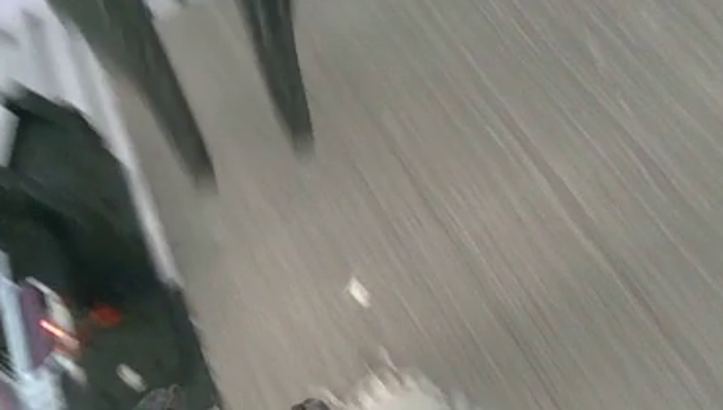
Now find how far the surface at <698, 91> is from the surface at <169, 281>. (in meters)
~0.334 m
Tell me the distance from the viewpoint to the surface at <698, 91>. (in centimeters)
~51.5 cm
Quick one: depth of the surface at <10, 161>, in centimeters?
~43.6 cm
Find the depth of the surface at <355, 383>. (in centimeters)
~47.2 cm
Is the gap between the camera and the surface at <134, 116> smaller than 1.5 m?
Yes
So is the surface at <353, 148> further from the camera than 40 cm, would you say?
Yes
